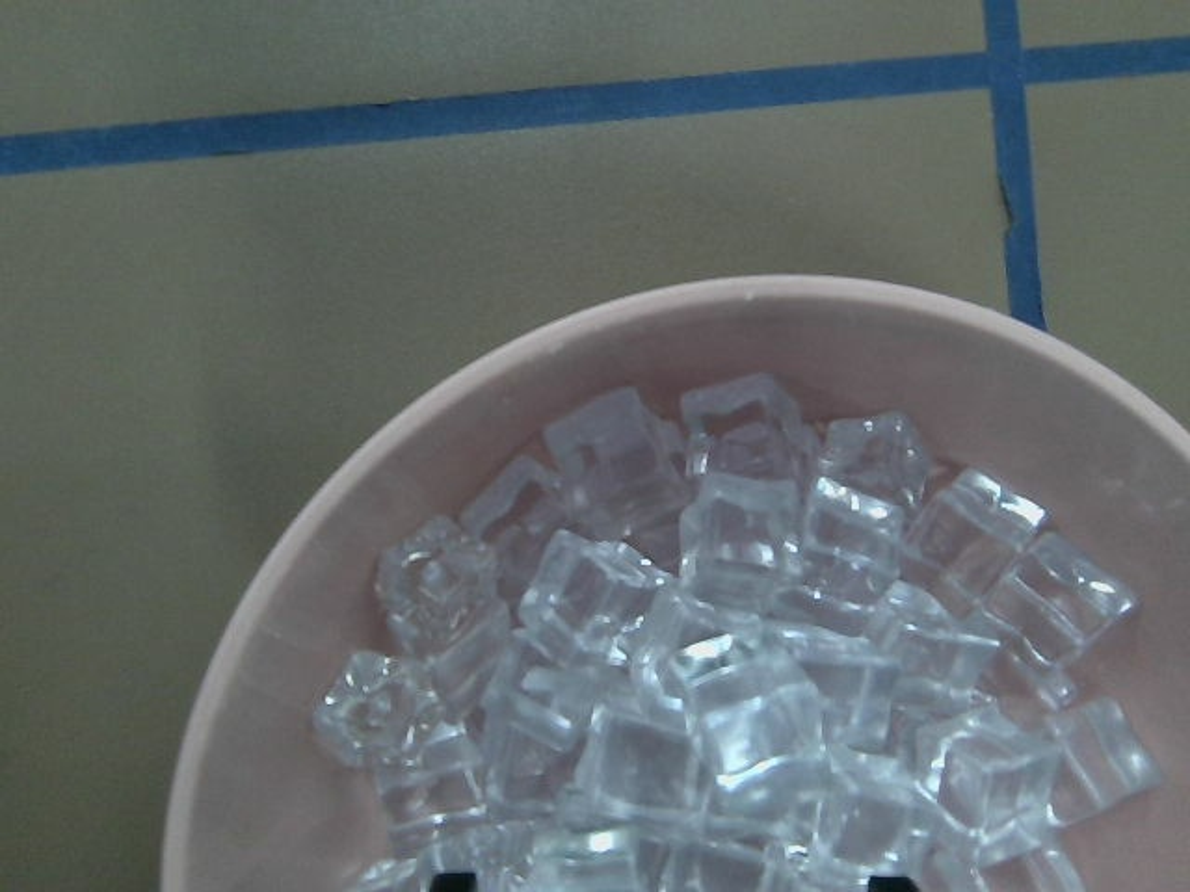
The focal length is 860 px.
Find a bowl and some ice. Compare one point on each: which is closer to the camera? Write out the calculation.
Bowl: pixel (266, 816), depth ≈ 15.7 cm
Ice: pixel (740, 534), depth ≈ 18.0 cm
Depths: 15.7 < 18.0
Closer: bowl
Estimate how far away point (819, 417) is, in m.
0.191
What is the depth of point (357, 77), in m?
0.227
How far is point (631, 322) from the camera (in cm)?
13.7
